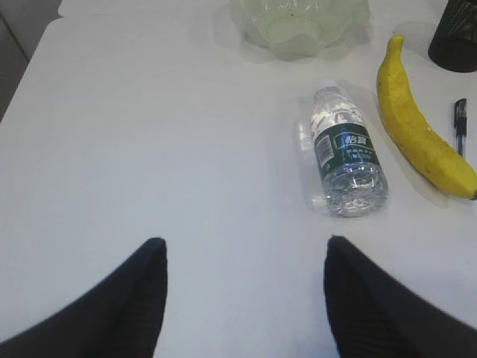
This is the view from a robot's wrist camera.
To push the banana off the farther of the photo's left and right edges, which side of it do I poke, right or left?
right
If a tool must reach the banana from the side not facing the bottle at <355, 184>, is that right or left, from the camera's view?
right
